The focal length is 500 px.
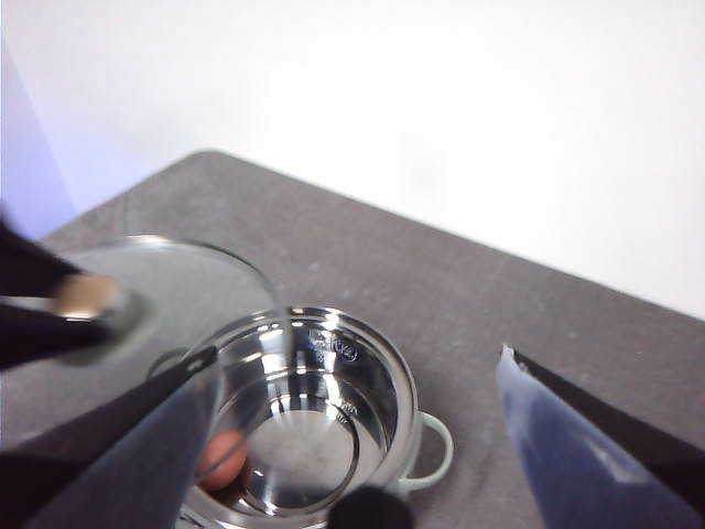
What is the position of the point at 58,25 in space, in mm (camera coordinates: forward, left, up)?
(1095, 667, 524)

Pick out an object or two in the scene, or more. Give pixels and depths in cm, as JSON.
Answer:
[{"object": "brown-orange egg", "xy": [225, 460], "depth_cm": 8.9}, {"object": "pot", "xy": [411, 387], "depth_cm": 47.3}]

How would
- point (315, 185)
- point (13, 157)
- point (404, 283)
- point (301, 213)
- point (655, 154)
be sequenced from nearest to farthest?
point (655, 154) < point (404, 283) < point (301, 213) < point (315, 185) < point (13, 157)

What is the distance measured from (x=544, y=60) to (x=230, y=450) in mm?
682

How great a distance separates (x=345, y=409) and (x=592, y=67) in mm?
514

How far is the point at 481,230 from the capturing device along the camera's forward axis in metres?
0.84

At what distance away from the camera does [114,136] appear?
1220mm

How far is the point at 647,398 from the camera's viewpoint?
2.052 feet

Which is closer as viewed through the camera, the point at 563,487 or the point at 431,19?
the point at 563,487

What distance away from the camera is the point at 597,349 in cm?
68.1

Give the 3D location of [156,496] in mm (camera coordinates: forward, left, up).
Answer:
(65, 27, -31)

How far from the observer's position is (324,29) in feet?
2.55

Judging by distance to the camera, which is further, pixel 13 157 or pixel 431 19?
pixel 13 157

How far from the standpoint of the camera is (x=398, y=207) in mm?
909

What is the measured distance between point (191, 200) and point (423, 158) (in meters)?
0.44

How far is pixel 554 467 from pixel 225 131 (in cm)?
104.3

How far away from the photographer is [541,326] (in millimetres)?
711

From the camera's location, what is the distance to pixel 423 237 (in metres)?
0.86
